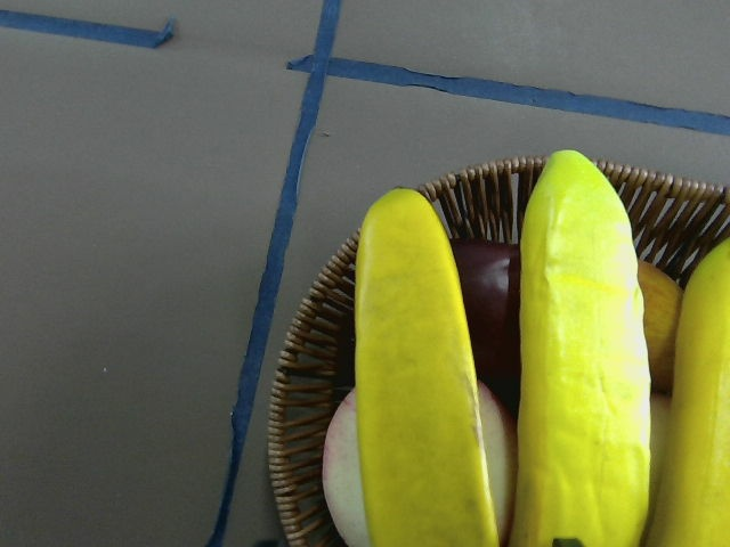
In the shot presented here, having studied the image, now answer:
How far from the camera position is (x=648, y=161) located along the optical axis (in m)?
0.265

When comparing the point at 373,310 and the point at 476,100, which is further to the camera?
the point at 476,100

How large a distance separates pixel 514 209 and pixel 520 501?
0.126m

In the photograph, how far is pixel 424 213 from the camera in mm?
186

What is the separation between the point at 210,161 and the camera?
28.6 cm

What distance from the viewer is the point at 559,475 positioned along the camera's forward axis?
153 millimetres

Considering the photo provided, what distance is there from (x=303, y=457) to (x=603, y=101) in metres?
0.229

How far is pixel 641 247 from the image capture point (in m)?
0.242

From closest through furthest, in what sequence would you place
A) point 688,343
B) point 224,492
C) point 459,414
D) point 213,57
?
point 459,414, point 688,343, point 224,492, point 213,57

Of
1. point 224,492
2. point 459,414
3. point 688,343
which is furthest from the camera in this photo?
point 224,492

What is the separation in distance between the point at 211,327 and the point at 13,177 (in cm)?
14.5

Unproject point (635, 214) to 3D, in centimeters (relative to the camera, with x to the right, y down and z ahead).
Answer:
(11.8, -2.5, 23.1)

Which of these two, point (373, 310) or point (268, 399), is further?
point (268, 399)

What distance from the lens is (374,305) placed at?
0.172m

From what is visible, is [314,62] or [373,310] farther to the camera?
[314,62]

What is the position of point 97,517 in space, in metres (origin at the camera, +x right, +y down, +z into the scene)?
(-0.140, 0.128, 0.274)

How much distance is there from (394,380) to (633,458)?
2.87 inches

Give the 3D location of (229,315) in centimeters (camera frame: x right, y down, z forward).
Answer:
(-7.2, 2.3, 27.8)

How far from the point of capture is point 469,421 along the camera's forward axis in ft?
0.504

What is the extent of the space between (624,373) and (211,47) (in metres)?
0.262

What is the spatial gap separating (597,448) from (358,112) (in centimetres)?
20.0

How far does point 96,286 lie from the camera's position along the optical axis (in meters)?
0.286

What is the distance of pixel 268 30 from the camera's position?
0.950ft
